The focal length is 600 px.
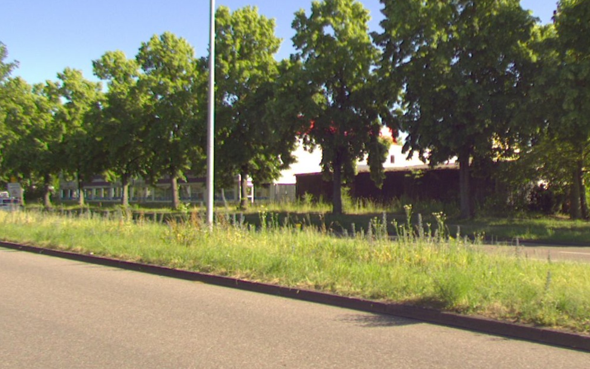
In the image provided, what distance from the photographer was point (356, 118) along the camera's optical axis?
117 feet

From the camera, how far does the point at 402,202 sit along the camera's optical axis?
38832 mm

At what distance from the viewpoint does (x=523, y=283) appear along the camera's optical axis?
778 cm

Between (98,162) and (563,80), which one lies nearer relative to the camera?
(563,80)

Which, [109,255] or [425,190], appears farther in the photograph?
[425,190]

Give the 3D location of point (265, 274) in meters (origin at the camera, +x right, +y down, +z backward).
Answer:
(-0.46, 1.41, -9.78)

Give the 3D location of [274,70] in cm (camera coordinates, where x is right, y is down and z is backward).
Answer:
(-134, -795, -4362)

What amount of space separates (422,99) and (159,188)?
4979 centimetres

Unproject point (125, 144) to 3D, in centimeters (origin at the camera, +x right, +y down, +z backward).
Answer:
(-1390, -329, -5264)

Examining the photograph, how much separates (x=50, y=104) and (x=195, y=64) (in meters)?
23.6

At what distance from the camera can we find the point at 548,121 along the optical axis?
74.2ft

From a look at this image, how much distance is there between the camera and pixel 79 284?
35.9 ft

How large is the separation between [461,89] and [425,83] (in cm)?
202

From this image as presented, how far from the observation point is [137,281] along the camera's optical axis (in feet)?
36.5

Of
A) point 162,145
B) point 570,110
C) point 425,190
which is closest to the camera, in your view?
point 570,110

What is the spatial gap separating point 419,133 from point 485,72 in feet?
20.2

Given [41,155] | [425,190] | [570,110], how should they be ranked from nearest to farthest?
1. [570,110]
2. [425,190]
3. [41,155]

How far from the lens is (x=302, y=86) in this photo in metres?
34.7

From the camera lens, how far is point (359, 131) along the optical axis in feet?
115

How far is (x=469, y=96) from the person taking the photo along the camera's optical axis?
2574 cm

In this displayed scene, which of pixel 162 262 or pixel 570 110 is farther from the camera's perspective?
pixel 570 110

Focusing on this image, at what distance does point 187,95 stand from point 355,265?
46628mm

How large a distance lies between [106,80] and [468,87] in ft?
139
